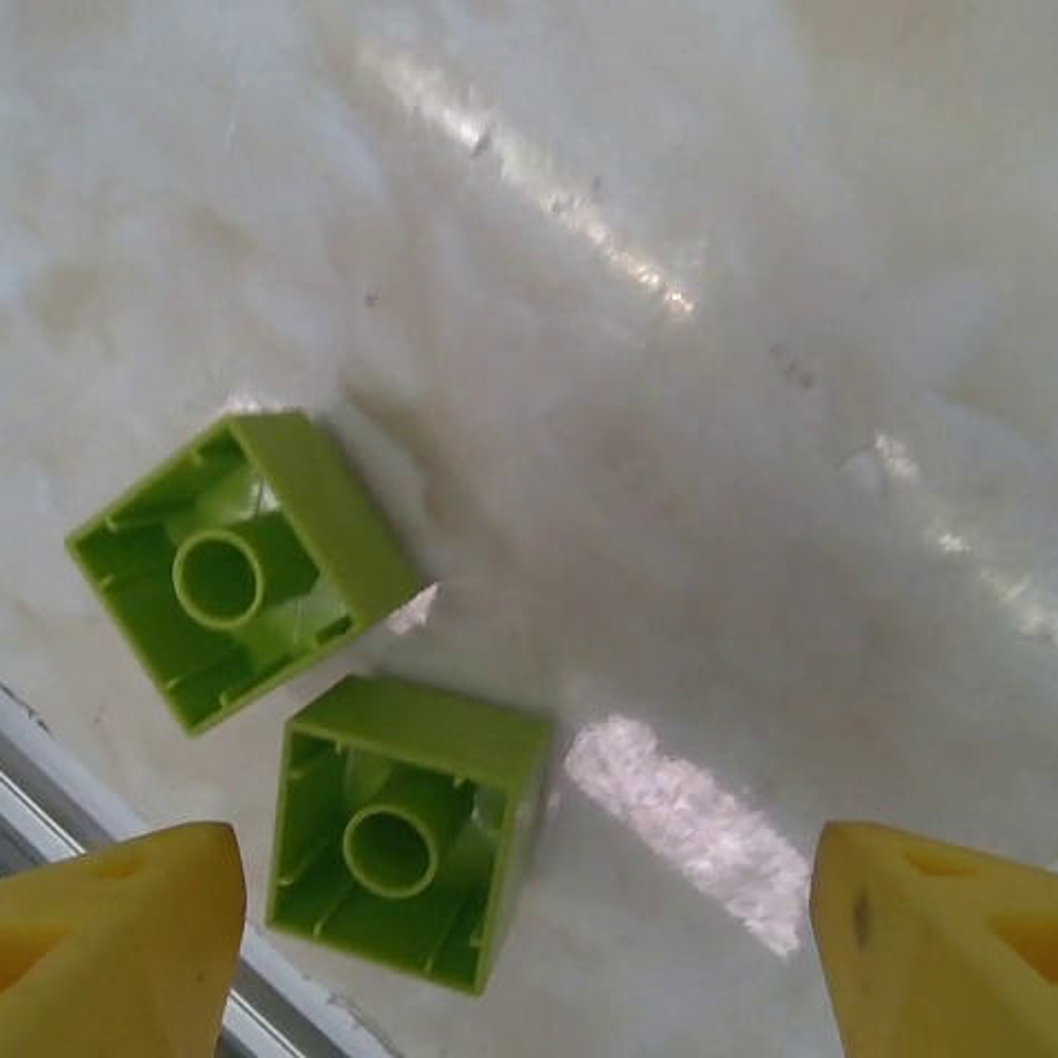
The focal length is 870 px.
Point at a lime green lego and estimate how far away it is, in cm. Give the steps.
Position in the image: (245, 541)
Endpoints: (125, 634), (358, 483)
Apparent size = sqrt((358 - 125)^2 + (634 - 483)^2) = 278 px
Real size ≈ 3.6 cm
Distance = focal length * real size / apparent size = 870 * 3.6 / 278 = 11.3 cm
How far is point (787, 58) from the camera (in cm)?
10.4
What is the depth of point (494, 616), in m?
0.125
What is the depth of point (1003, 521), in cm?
10.7
